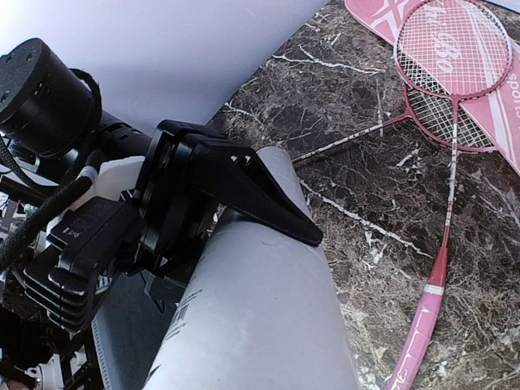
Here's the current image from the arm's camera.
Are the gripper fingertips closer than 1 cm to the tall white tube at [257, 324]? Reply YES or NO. NO.
